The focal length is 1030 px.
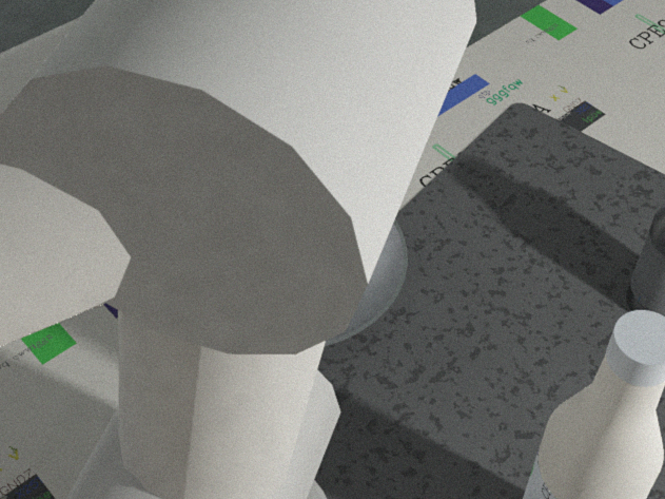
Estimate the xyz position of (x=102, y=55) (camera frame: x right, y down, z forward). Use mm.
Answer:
(-55, -46, 247)

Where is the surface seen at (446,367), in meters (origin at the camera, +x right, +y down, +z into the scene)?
(0.080, 0.083, 0.719)

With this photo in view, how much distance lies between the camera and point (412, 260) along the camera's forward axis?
78.2cm

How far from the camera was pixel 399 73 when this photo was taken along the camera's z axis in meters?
0.282

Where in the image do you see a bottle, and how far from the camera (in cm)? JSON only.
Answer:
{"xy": [600, 450], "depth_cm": 49.4}

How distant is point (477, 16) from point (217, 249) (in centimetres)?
234.7

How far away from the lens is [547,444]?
52.3 cm

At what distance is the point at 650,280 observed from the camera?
0.717m

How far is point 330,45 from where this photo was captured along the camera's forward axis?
0.263 metres

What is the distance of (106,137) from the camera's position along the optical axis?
0.859ft

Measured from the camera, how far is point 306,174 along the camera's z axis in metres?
0.247

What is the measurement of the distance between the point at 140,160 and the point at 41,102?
0.028 metres

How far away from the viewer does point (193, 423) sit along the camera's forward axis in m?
0.400
